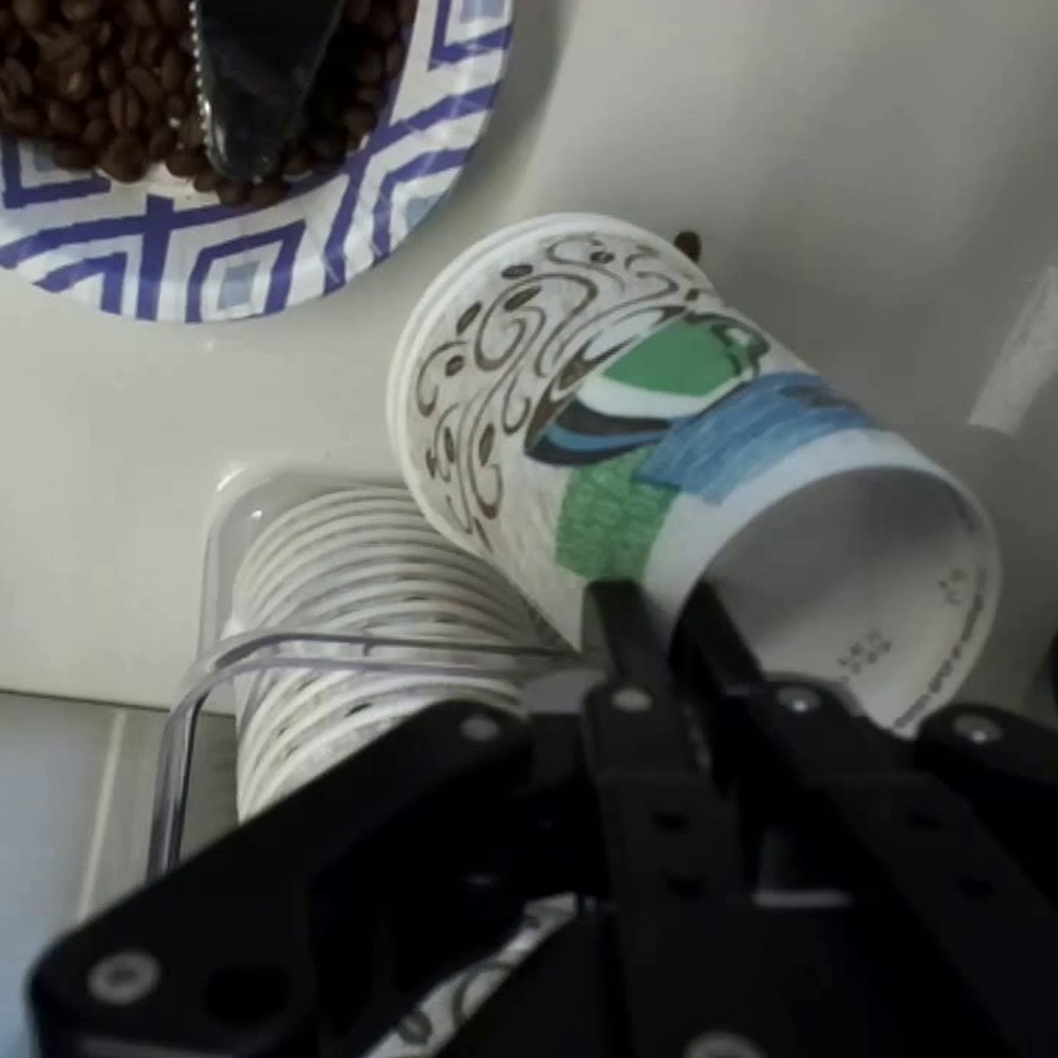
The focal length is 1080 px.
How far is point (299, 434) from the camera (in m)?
0.324
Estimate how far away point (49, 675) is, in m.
0.349
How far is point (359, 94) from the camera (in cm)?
26.3
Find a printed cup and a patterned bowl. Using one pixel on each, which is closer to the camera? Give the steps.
Printed cup: at (629, 450), depth ≈ 17.2 cm
Patterned bowl: at (146, 252), depth ≈ 26.4 cm
Depths: 17.2 < 26.4
Answer: printed cup
